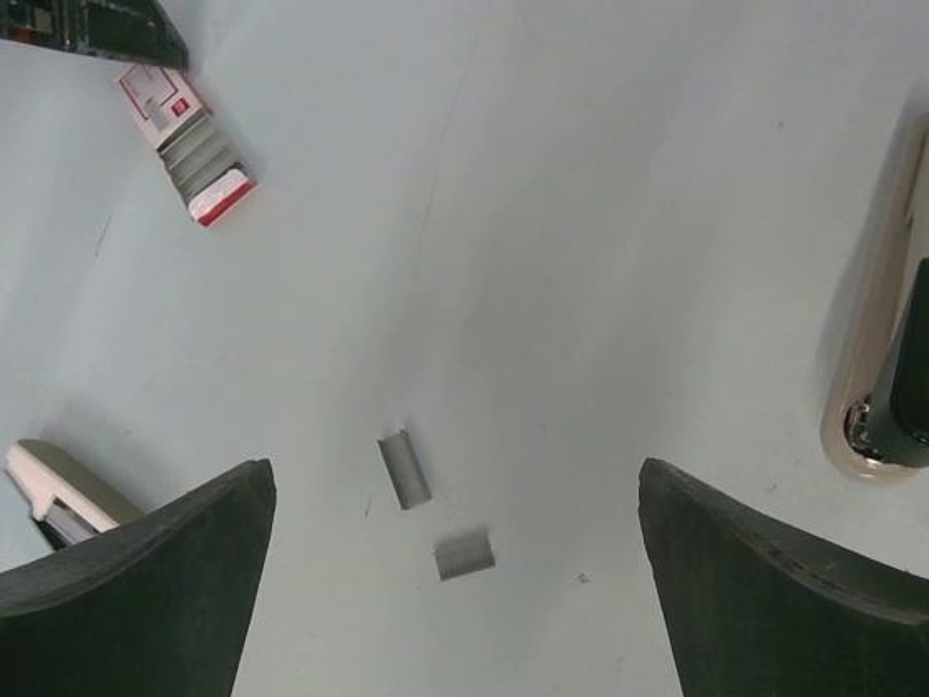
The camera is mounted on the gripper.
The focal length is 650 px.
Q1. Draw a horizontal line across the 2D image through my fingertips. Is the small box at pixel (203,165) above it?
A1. Yes.

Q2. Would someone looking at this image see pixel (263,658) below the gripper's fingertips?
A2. Yes.

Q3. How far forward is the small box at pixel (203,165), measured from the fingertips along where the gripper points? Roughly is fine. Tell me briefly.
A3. Around 10 inches forward.

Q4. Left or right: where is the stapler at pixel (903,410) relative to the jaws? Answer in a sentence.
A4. The answer is right.

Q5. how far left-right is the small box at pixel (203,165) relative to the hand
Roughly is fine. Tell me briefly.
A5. 6 inches left, more or less.

